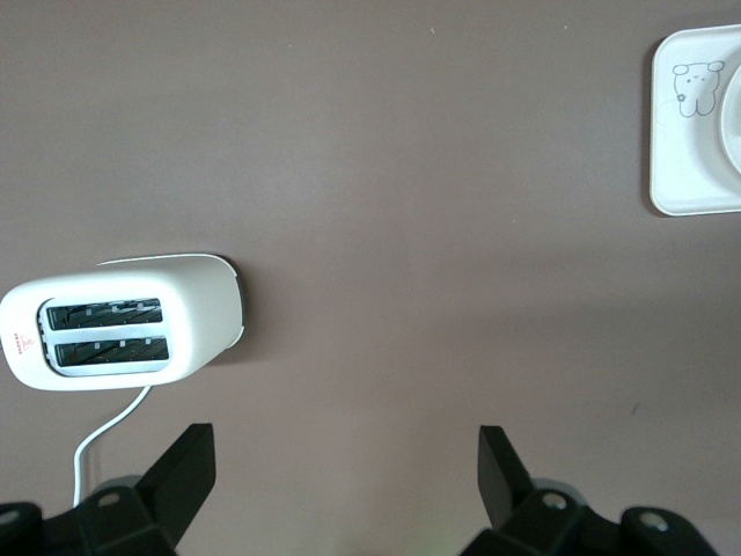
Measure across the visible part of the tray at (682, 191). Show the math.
Real span ≈ 22.3 cm
Edge pixels: (694, 29), (694, 214)
Span in pixels = 214 - 29 = 185 px
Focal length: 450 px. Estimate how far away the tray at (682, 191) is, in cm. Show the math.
Depth = focal length * real span / span in pixels = 450 * 22.3 / 185 = 54.2 cm
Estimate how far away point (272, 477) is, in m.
0.668
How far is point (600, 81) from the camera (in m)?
0.560
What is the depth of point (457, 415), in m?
0.637
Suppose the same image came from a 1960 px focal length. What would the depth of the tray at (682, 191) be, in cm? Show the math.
Depth = focal length * real span / span in pixels = 1960 * 22.3 / 185 = 236.3 cm
